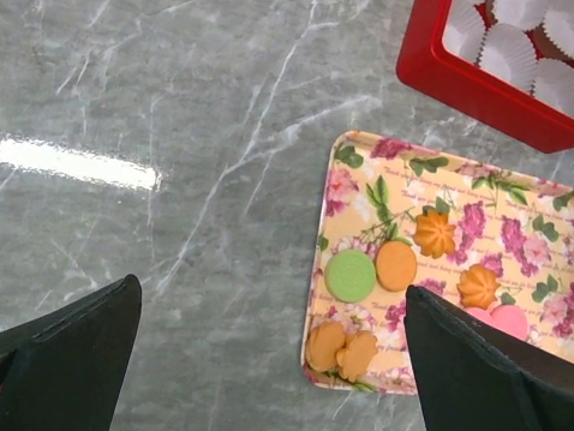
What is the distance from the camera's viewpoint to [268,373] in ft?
1.22

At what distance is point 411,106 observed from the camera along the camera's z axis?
433mm

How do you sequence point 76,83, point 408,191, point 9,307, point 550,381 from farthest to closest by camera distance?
point 408,191
point 76,83
point 9,307
point 550,381

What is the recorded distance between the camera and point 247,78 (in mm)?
386

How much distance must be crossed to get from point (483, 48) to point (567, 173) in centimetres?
16.9

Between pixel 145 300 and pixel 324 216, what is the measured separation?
0.15 metres

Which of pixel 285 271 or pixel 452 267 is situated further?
pixel 452 267

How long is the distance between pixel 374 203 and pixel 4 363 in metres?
0.35

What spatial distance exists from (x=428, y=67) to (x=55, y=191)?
30.6cm

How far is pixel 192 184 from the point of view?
366mm

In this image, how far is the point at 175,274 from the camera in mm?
357

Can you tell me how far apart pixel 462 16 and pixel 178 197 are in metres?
0.30

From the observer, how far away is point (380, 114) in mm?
422

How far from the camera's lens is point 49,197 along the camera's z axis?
33.4 cm

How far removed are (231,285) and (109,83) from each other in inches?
6.96

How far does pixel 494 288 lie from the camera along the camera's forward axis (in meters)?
0.43

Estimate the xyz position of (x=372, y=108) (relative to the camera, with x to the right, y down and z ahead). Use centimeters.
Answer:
(7.6, -9.4, 42.0)

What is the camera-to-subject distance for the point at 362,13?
1.388ft

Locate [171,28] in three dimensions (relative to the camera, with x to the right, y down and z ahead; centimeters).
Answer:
(-9.0, -14.5, 37.0)

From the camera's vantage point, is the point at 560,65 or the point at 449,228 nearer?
the point at 449,228

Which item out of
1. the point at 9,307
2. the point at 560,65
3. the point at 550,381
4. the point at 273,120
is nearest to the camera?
the point at 550,381

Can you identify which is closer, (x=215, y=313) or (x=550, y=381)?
(x=550, y=381)

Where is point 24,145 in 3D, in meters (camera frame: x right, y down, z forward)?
(-0.184, -0.049, 0.331)
